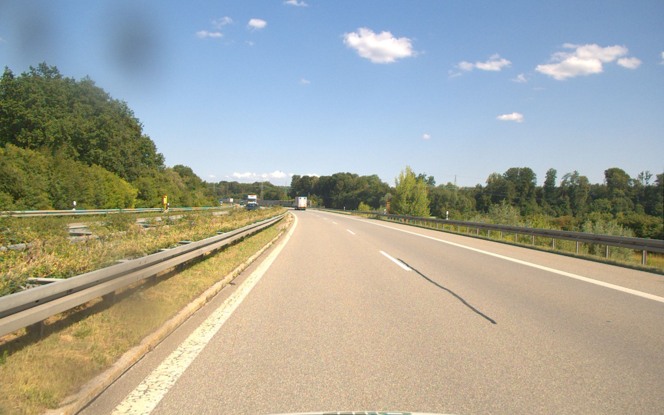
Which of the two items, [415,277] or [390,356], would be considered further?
[415,277]

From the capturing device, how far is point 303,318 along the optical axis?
762 cm

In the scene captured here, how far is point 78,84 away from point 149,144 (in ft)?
56.4

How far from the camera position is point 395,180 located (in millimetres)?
69191

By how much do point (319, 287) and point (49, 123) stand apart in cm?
5546

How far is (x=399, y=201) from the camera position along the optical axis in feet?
221

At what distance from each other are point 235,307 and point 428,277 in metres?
5.08

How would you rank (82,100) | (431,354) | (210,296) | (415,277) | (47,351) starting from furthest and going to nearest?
(82,100)
(415,277)
(210,296)
(431,354)
(47,351)

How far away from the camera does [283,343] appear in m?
6.27

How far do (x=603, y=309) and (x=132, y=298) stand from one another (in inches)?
272

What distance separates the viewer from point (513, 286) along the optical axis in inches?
429

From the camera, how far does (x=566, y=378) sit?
196 inches

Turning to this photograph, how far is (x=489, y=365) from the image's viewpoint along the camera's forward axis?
5.47 m

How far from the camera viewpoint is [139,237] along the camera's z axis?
10.9 metres

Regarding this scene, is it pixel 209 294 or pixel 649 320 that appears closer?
pixel 649 320

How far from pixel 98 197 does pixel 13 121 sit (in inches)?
778

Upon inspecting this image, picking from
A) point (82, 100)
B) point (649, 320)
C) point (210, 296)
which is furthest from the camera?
point (82, 100)

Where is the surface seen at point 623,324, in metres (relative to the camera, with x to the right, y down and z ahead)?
(3.76, 1.51, 7.35)

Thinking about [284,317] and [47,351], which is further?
[284,317]

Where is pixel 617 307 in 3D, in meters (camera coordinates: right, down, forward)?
(4.27, 1.51, 8.50)

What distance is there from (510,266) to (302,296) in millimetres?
7238

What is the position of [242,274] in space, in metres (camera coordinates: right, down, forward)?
(-2.13, 1.50, 12.50)

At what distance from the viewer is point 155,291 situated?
8521mm
